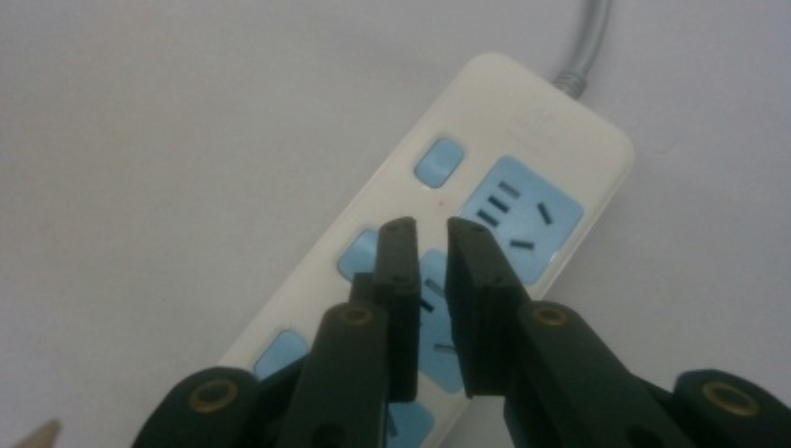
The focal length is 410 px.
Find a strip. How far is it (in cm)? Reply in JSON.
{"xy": [521, 120], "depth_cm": 14.6}
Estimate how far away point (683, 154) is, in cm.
17.3
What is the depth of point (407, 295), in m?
0.073
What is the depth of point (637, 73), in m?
0.180
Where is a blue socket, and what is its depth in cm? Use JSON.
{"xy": [439, 327], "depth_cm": 12.9}
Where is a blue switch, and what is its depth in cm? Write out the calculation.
Location: (439, 161)
Edge pixels: (423, 182), (455, 141)
Size in pixels = sqrt((455 - 423)^2 + (182 - 141)^2) = 52 px
Physical size: about 1.9 cm
Depth = focal length * physical size / size in pixels = 410 * 1.9 / 52 = 15.0 cm
